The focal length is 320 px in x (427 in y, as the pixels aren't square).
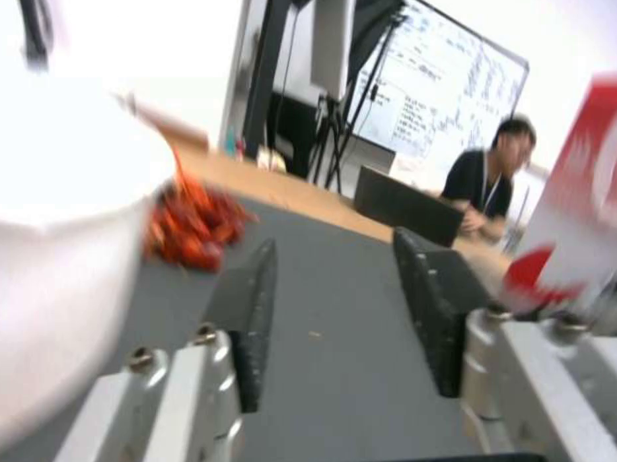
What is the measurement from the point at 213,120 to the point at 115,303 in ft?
1.844

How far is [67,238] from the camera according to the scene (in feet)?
0.354

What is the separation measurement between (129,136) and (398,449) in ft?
0.819

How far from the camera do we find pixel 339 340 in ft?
0.951

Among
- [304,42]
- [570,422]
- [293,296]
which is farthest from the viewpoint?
[304,42]

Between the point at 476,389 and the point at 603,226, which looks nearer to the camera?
the point at 476,389

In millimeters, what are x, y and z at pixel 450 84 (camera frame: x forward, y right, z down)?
(2733, 1212, -939)

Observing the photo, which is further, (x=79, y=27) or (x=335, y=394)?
(x=79, y=27)

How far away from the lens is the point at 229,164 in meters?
0.668

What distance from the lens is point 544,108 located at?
2.794 meters

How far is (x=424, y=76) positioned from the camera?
8.902 ft

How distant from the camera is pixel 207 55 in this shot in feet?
2.095

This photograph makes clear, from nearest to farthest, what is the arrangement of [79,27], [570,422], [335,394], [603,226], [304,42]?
[570,422] → [335,394] → [603,226] → [79,27] → [304,42]

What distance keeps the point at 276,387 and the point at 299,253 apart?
204mm

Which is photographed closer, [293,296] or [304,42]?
[293,296]

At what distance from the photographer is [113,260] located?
0.143 m

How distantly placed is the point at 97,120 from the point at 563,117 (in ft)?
11.792

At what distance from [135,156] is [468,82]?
3.053 m

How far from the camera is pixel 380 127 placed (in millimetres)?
2845

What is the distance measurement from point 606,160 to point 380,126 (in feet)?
8.225

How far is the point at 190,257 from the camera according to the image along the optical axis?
0.287 meters

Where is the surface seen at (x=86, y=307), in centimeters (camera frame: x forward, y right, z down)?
(13.8, -9.7, 2.5)

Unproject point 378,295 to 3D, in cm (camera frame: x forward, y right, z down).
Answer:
(39.8, 8.7, 6.0)
